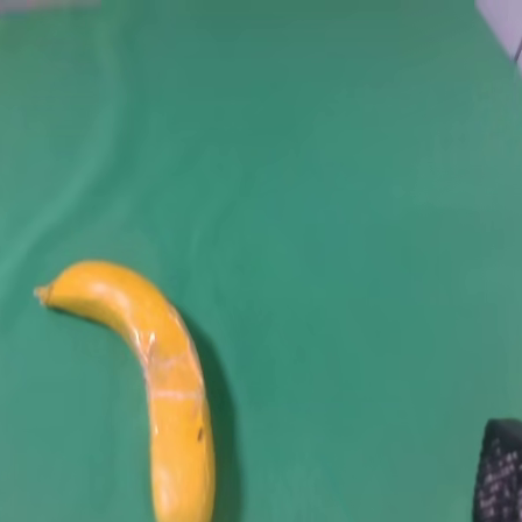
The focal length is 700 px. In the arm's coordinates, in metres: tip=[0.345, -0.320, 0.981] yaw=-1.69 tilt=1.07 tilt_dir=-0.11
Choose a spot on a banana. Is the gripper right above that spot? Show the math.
Banana: at (154, 386)
Going straight down, the gripper lands: below the picture
Gap right in the picture ~ -0.021 m
Gap up in the picture ~ 0.139 m
Picture right, in the arm's axes = (cos(yaw), sin(yaw)) = (cos(-1.69), sin(-1.69)) = (-0.119, -0.993)
Picture up, in the arm's axes = (-sin(yaw), cos(yaw)) = (0.993, -0.119)
Move = gap right * picture right + gap up * picture up = -0.021 * (-0.119, -0.993) + 0.139 * (0.993, -0.119) = (0.141, 0.004) m
Goal = tip + move = (0.345, -0.320) + (0.141, 0.004) = (0.486, -0.316) m
Length of the move = sqrt(0.141**2 + 0.004**2) = 0.141 m
Lined up (within 0.02 m)? 0.141 >= 0.02, so no
